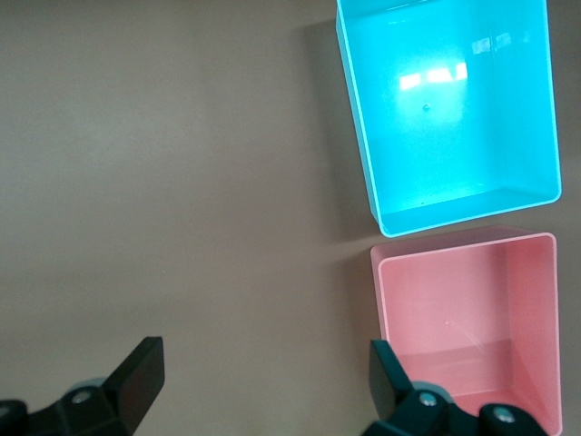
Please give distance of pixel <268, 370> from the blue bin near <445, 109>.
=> about 51.7 cm
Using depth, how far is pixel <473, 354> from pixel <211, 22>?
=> about 68.6 cm
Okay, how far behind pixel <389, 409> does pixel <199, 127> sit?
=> about 42.2 cm
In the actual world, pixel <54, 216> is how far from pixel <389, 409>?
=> about 61.9 cm
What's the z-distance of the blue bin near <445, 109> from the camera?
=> about 53.2 cm
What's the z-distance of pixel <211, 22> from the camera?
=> about 51.2 cm
